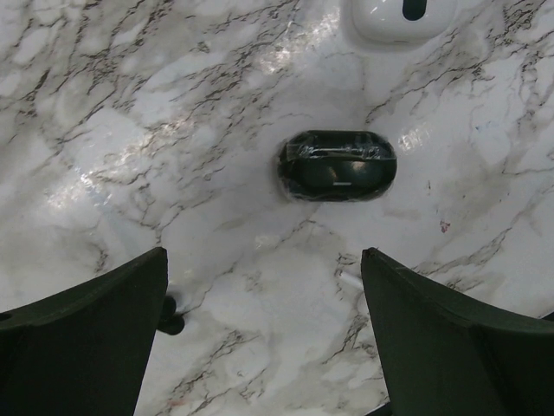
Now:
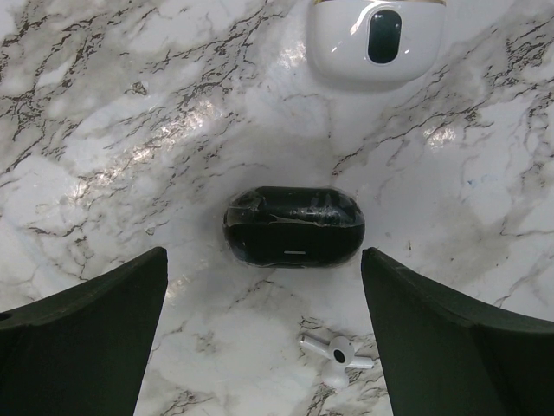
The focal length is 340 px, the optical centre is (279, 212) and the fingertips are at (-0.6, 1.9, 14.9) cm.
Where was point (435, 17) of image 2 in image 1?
out of view
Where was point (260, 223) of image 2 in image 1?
[314, 157]
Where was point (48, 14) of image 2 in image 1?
out of view
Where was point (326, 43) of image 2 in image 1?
[367, 5]
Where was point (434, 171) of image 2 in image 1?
[448, 118]
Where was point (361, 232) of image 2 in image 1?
[394, 167]
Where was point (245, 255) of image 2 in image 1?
[300, 188]
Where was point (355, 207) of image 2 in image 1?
[389, 144]
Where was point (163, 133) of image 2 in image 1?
[222, 87]
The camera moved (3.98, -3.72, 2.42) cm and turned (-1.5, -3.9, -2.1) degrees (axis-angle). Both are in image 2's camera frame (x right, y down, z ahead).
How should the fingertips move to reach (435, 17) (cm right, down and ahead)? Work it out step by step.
In image 1: out of view, so can't triangulate
Estimated depth ~ 13.2 cm
Right of the camera = (x - centre x) * depth / focal length = (435 - 279) * 13.2 / 340 = 6.1 cm
Down from the camera = (y - centre y) * depth / focal length = (17 - 212) * 13.2 / 340 = -7.6 cm
From the fingertips = (right, down, depth) - fingertips = (6.1, -7.6, 13.2) - (-0.6, 1.9, 14.9) = (6.7, -9.5, -1.7) cm
If I closed now, would that point be between the fingertips? no
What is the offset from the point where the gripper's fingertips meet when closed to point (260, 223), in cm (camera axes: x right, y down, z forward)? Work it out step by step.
In image 1: (314, 157)
Lens distortion: small
Without the rotation = (314, 157) rotated by (1.5, 3.9, 2.1) degrees = (340, 149)
Shift in x = 340 - 260 = 80 px
Pixels from centre = 340 - 279 = 61 px
Depth = (focal length * move right - pixels from centre * move ahead) / shift = (340 * 3.98 - 61 * 2.42) / 80 = (1353.2 - 147.62) / 80 = 1205.58 / 80 = 15.1 cm
Right of the camera = (x - centre x) * depth / focal length = (260 - 279) * 15.1 / 340 = -0.8 cm
Down from the camera = (y - centre y) * depth / focal length = (223 - 212) * 15.1 / 340 = 0.5 cm
From the fingertips = (right, down, depth) - fingertips = (-0.8, 0.5, 15.1) - (-0.6, 1.9, 14.9) = (-0.2, -1.4, 0.2) cm
If I closed now, would that point be between the fingertips? maybe
